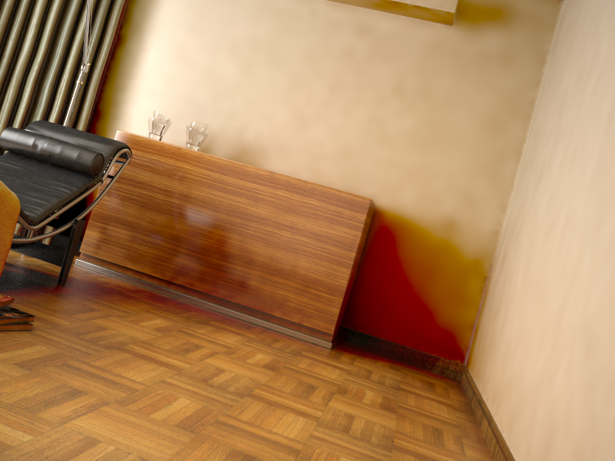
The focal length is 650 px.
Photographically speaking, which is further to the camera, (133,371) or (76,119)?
(76,119)

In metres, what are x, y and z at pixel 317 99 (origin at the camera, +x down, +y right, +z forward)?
(-0.88, 0.07, 4.33)

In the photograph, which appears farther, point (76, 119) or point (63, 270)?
point (76, 119)

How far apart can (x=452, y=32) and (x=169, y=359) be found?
2886 mm

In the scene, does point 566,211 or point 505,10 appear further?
point 505,10

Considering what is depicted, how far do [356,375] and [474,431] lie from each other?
64 centimetres

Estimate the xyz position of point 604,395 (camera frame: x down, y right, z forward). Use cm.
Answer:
(36, 65, 148)

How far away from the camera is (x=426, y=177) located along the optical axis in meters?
4.19

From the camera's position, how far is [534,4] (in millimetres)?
4134

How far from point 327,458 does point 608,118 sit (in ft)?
4.49

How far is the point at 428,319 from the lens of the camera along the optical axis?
4147 mm

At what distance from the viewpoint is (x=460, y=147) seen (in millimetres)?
4163

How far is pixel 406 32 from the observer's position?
14.0 feet

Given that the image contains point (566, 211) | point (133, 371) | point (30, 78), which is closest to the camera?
point (133, 371)

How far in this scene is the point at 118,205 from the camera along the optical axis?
13.3 feet

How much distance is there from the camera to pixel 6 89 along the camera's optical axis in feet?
13.6

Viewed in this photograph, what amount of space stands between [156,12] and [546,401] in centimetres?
376

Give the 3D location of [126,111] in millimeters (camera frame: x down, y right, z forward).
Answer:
(-847, -1293, 4546)

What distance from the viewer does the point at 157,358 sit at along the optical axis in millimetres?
2452

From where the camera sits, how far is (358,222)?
12.5 feet

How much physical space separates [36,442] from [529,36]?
377 centimetres

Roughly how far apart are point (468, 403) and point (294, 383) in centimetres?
116

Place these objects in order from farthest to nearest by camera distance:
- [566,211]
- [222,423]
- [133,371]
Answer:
[566,211], [133,371], [222,423]
